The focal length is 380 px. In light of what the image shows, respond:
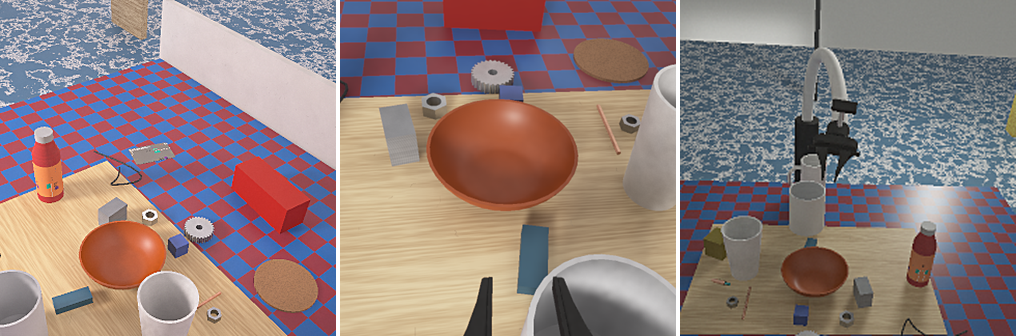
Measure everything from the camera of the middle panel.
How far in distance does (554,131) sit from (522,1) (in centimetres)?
24.6

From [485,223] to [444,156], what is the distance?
0.076 meters

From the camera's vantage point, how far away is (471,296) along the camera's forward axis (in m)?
0.283

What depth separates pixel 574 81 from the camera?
486 millimetres

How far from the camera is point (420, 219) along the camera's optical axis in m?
0.327

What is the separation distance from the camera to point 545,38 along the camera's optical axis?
1.808 ft

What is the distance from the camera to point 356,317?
266 millimetres

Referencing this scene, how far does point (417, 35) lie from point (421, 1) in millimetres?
99

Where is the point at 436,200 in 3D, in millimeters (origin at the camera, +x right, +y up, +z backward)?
(-65, -29, -341)

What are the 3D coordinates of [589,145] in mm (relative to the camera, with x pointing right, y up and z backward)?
(87, 23, -406)

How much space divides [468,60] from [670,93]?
26.5 centimetres

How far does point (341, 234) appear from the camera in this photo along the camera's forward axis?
310mm

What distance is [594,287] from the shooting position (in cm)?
22.5

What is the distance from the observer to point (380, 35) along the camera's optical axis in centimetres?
52.2

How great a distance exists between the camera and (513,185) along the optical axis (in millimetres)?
355

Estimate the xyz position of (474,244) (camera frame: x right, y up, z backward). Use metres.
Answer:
(-0.028, -0.064, -0.314)
